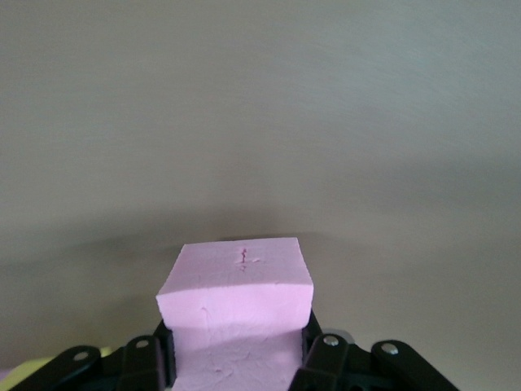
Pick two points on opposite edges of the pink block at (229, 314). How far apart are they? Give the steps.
True size: about 5.9 cm
Endpoints: (162, 314), (308, 314)
Size in the image = 308 - 162 = 146 px
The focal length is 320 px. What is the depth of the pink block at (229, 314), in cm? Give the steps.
Depth = focal length * true size / size in the image = 320 * 5.9 / 146 = 12.9 cm
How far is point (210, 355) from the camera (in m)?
0.129
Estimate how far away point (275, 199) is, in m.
0.200
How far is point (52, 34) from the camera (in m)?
0.187
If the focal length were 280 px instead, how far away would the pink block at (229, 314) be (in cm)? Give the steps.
Depth = focal length * true size / size in the image = 280 * 5.9 / 146 = 11.3 cm
